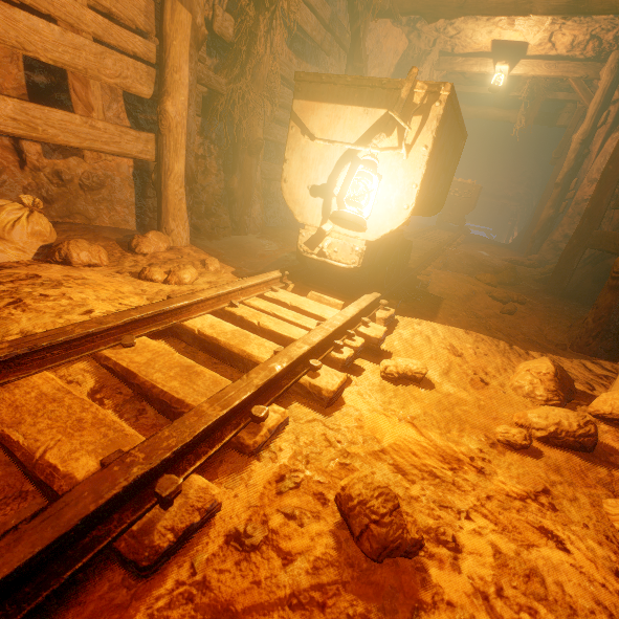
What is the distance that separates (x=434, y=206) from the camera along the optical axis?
117 inches

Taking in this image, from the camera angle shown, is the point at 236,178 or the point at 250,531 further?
the point at 236,178

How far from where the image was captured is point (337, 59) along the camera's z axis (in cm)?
628

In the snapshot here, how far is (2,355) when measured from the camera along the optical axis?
108cm

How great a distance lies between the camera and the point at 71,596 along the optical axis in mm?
692

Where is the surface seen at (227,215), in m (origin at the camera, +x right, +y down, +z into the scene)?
(-1.09, -1.26, 4.45)

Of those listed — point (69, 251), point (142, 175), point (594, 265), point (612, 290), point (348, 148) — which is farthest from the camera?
point (594, 265)

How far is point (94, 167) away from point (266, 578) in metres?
3.89

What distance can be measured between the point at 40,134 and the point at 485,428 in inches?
139

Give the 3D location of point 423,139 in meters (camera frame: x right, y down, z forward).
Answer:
(0.68, -1.01, 2.01)

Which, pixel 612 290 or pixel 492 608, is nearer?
pixel 492 608

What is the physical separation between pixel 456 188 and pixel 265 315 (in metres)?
9.78

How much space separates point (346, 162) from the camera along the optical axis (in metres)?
2.24

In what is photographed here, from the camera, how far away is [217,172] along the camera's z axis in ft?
14.1

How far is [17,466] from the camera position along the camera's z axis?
897 mm

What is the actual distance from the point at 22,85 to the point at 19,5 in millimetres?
540

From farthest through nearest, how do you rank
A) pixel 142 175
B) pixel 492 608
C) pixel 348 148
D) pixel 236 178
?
pixel 236 178
pixel 142 175
pixel 348 148
pixel 492 608

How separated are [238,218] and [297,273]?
1.96 metres

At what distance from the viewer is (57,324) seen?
152 centimetres

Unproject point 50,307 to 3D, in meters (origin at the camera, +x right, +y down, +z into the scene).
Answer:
(-1.30, -0.01, 1.66)

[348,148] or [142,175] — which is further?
[142,175]

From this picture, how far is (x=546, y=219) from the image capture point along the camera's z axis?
7989 millimetres

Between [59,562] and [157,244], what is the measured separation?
3.03 meters
